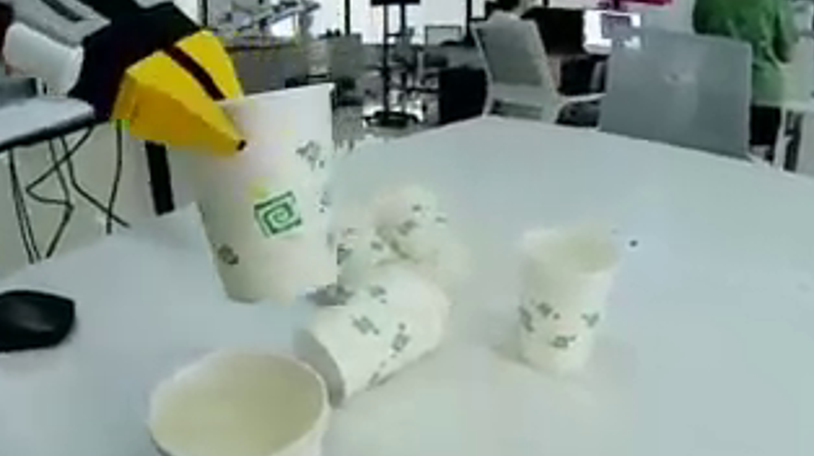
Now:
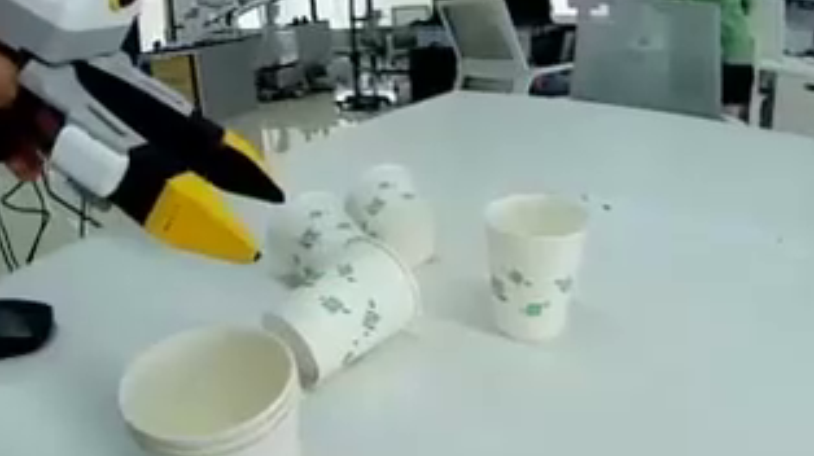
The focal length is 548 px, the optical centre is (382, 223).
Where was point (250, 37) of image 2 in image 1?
[282, 46]
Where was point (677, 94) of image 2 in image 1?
[706, 132]
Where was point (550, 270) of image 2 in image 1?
[578, 304]
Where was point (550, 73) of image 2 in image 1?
[580, 102]
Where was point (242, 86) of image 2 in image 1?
hidden
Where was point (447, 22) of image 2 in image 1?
[479, 44]
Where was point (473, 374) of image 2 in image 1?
[497, 402]
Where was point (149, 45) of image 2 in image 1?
hidden
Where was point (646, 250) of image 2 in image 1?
[671, 288]
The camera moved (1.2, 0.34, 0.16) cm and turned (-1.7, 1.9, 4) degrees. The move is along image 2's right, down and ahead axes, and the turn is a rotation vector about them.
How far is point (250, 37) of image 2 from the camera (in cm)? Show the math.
Same point in image 1: (282, 46)
Lens distortion: too large to triangulate
Depth ≈ 491.9 cm
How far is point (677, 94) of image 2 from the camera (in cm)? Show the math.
Same point in image 1: (706, 132)
Lens distortion: too large to triangulate
Depth ≈ 136.6 cm
